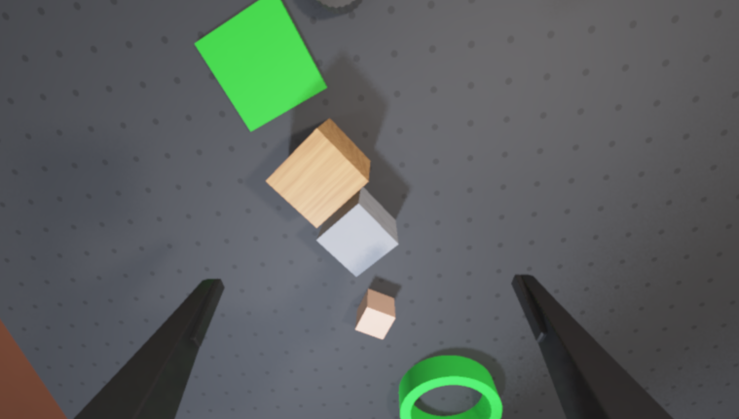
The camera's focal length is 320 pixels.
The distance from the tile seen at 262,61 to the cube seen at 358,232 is 129 millimeters.
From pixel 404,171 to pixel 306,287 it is 133 millimeters.
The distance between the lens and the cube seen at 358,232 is 218 millimeters.
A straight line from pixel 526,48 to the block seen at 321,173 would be 155 millimeters long.
